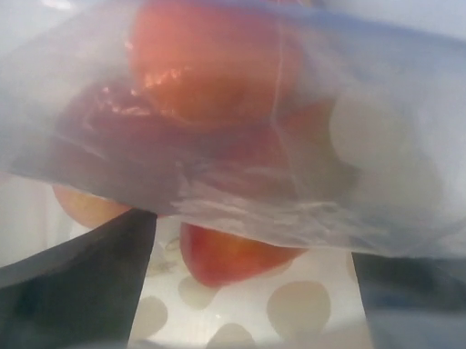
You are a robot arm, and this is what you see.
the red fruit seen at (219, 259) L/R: left
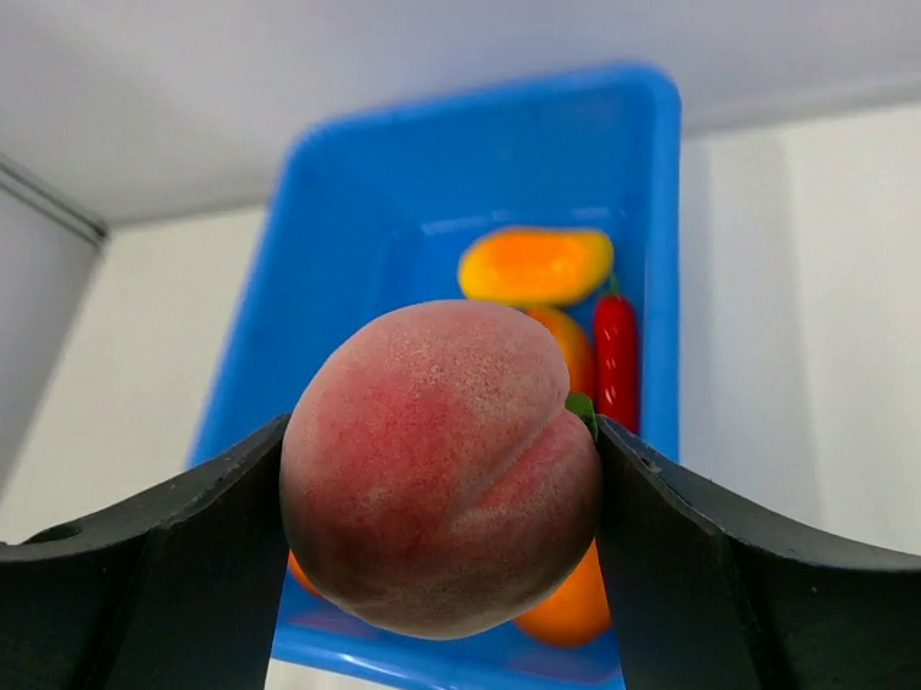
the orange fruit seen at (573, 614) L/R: right
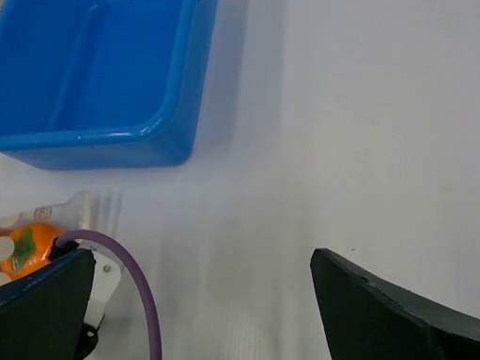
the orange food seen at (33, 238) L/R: left
